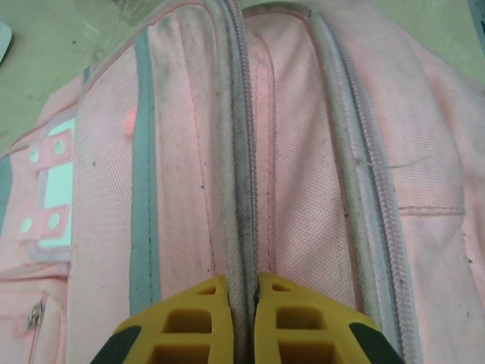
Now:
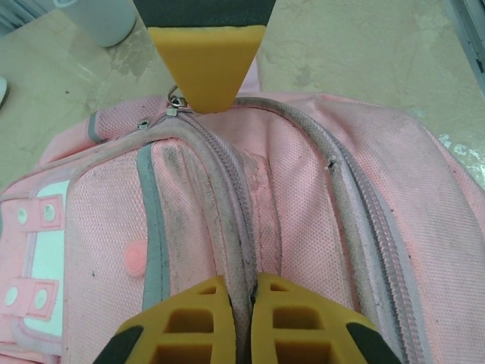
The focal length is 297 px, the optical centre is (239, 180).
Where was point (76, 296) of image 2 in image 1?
[97, 207]
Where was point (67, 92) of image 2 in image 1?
[74, 42]
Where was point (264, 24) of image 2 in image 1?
moved
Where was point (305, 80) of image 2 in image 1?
hidden
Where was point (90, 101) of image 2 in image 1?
[98, 52]
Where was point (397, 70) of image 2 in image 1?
[403, 27]
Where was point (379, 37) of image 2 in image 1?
out of view
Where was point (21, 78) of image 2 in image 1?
[25, 27]
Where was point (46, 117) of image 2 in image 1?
[53, 66]
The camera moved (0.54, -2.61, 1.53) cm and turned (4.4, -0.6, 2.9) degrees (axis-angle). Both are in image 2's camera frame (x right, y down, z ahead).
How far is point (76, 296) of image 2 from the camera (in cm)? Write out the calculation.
In image 1: (97, 207)
Lens distortion: small
With the camera's turn undone = (97, 207) rotated by (-4.4, 0.6, -2.9) degrees = (101, 237)
Shift in y = 237 - 296 = -59 px
Pixels from centre = 237 - 180 = 57 px
Depth = (focal length × move down - pixels from centre × move ahead) / shift = (297 × (-2.61) - 57 × 1.53) / (-59) = (-775.17 - 87.21) / (-59) = -862.38 / (-59) = 14.6 cm
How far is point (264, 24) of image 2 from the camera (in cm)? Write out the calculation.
In image 1: it moved, so can't triangulate
Estimated depth ≈ 9.1 cm
